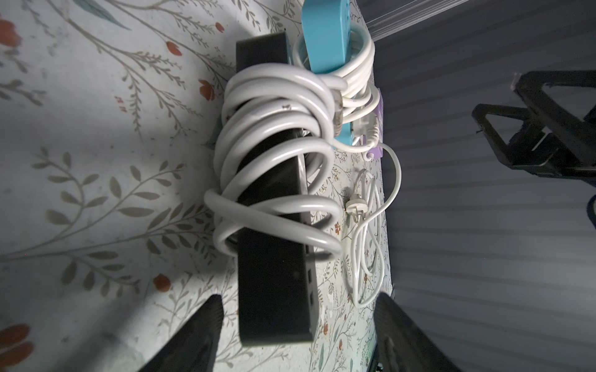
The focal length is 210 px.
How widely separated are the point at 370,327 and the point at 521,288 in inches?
16.30

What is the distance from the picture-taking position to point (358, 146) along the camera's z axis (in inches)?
9.79

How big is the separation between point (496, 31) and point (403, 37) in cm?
20.7

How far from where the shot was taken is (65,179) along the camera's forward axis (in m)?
0.075

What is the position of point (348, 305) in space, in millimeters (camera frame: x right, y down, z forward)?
(74, 165, 307)

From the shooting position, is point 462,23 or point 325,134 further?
point 462,23

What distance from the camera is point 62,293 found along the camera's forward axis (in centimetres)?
7.3

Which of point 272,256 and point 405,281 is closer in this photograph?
point 272,256

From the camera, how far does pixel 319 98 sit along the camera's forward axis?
0.105m

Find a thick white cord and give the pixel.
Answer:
(287, 150)

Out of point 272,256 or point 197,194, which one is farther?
point 197,194

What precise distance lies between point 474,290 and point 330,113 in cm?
68.8

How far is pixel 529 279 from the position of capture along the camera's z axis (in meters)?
0.492

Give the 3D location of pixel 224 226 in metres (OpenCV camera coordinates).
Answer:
(-0.032, 0.017, 0.091)

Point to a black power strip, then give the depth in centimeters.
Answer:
(274,290), 8.8 centimeters

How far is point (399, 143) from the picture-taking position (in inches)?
24.27

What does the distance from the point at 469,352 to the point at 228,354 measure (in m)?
0.734

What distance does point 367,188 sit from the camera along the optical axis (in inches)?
16.56

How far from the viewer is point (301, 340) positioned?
0.084 meters
